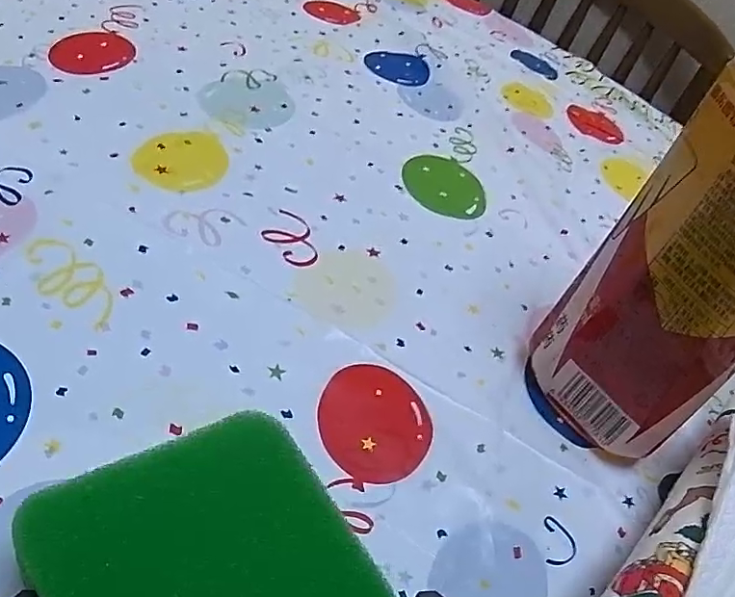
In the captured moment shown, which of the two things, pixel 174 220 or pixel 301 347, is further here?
pixel 174 220

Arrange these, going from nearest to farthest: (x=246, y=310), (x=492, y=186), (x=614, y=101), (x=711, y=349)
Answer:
(x=711, y=349), (x=246, y=310), (x=492, y=186), (x=614, y=101)

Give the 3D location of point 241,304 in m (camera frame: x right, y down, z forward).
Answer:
(-0.043, 0.002, 0.243)

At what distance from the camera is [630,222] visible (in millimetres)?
230

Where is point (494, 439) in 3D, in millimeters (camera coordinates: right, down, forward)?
(44, 47, 242)

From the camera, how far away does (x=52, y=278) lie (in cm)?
22.3

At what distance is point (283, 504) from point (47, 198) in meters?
0.163

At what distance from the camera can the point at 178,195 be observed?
0.272 m

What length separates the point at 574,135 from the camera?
0.448 meters

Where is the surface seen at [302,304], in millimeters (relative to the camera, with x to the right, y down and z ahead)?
(-23, 2, 254)

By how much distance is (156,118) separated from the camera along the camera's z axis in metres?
0.304

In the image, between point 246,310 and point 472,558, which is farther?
point 246,310

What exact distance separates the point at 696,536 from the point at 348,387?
0.397ft

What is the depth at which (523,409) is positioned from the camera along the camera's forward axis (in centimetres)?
25.8

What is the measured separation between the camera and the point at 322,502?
150 millimetres

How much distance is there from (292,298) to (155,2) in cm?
24.1

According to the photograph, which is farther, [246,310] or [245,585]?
[246,310]

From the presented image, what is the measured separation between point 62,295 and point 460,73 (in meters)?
0.314

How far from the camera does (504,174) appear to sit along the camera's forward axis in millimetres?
373

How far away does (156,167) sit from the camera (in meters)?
0.280

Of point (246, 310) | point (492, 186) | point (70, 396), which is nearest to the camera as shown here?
point (70, 396)

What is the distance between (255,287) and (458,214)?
0.118 meters

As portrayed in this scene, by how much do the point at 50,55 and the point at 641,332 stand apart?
0.946 ft
